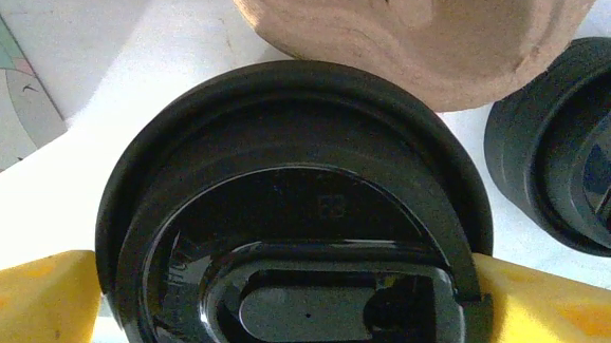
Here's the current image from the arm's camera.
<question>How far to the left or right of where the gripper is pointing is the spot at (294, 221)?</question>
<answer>For the spot at (294, 221): 0.3 centimeters right.</answer>
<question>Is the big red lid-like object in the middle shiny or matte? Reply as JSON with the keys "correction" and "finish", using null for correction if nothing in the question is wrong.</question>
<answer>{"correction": "The lid-like object in the middle is black, not red.", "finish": "shiny"}</answer>
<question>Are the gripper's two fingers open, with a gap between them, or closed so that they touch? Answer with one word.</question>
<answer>Open</answer>
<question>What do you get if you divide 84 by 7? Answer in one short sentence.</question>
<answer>84 divided by 7 is 12.</answer>
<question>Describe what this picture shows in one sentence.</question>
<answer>A large, round, shiny black object that looks like a cup lid sits between two yellow gripper fingers, with a tan curved object above it and a dark round object to the right on a pale surface.</answer>
